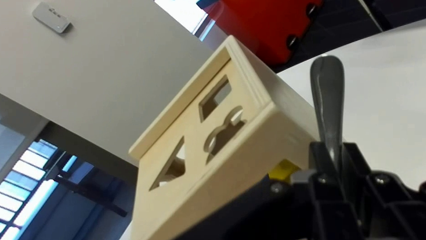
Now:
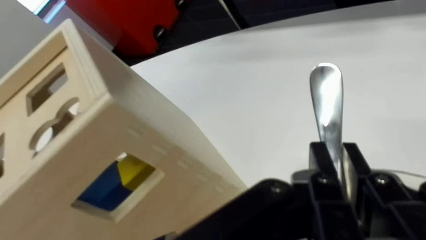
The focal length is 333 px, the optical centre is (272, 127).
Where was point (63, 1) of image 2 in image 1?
[213, 21]
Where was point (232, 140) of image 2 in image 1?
[377, 147]
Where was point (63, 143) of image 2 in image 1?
[235, 148]
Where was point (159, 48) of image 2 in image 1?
[292, 56]
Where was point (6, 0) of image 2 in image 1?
[173, 25]
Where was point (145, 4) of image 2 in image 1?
[279, 16]
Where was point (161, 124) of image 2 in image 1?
[315, 131]
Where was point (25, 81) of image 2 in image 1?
[198, 92]
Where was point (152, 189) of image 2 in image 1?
hidden
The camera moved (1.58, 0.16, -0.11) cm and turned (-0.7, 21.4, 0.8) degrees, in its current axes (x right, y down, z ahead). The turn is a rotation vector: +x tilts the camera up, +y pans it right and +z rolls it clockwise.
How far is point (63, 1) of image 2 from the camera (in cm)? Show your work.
Match in image 1: (213, 21)
Lens distortion: small
With the camera's turn undone = (213, 21) rotated by (0.7, -21.4, -0.8) degrees = (66, 1)
Parallax in x = 66 − 63 = 3 px, too small to triangulate
Depth by eye ≈ 176.6 cm
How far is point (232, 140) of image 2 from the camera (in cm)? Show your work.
Match in image 1: (377, 147)
Lens distortion: small
With the camera's turn undone = (377, 147) rotated by (0.7, -21.4, -0.8) degrees = (250, 142)
Parallax in x = 250 − 232 = 18 px
Pixels from centre = 250 − 272 = -22 px
Depth = (focal length × move right − pixels from centre × move ahead) / parallax = (333 × 1.58 − (-22) × (-0.11)) / 18 = (526.14 − 2.42) / 18 = 523.72 / 18 = 29.1 cm
